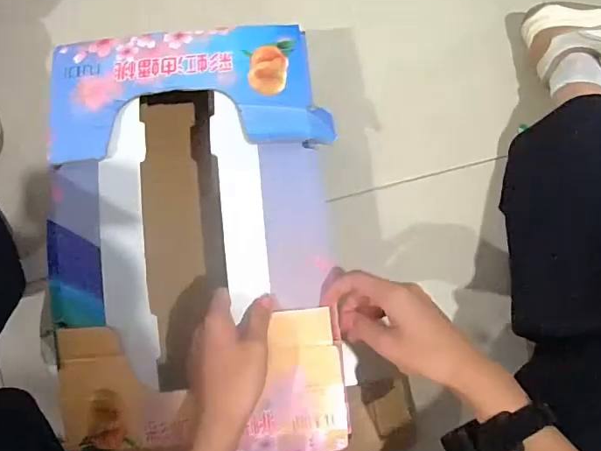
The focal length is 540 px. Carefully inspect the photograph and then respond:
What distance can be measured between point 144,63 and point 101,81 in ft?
0.146

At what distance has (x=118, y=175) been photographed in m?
0.461

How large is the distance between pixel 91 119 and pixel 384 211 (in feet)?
1.066

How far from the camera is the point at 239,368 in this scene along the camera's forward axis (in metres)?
0.393

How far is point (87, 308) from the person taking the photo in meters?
0.437

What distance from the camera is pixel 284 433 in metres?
0.436

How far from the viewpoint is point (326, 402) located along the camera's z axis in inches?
17.63

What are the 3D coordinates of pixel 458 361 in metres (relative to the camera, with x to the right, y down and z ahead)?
(0.116, 0.100, 0.376)

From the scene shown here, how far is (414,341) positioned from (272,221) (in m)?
0.165

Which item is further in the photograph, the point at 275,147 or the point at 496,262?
the point at 496,262

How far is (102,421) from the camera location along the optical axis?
41.8 centimetres

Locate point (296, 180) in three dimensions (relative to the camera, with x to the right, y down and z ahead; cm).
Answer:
(-0.3, -4.0, 48.1)

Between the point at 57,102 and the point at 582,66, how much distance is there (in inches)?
22.61

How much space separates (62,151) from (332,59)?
1.059ft

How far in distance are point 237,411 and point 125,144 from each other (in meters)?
0.253

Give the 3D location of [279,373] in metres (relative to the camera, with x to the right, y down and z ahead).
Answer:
(-0.019, 0.125, 0.445)

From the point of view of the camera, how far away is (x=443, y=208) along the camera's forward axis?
59.6cm

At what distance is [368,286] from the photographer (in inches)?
17.14

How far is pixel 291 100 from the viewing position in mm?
486
